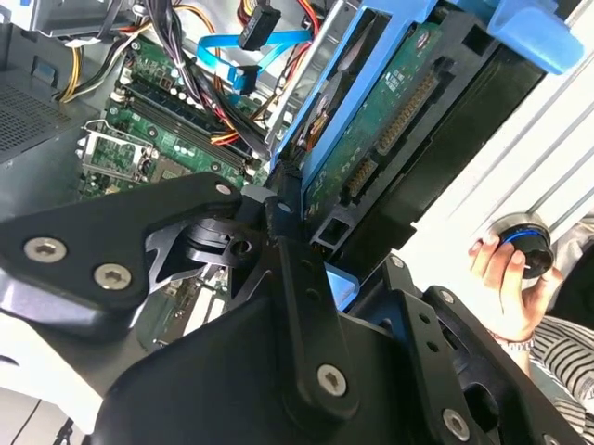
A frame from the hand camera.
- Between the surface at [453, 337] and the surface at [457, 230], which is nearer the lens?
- The surface at [453, 337], I think.
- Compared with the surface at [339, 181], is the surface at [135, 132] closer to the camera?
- no
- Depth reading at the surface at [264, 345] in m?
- Approximately 0.071 m.
